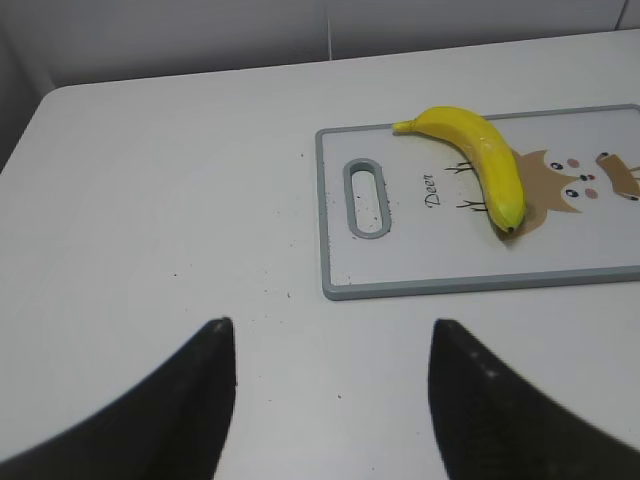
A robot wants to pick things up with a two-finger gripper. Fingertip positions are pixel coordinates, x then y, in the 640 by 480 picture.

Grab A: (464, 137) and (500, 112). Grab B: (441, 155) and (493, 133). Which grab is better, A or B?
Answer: B

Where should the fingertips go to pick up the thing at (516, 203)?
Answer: [[456, 197], [529, 168]]

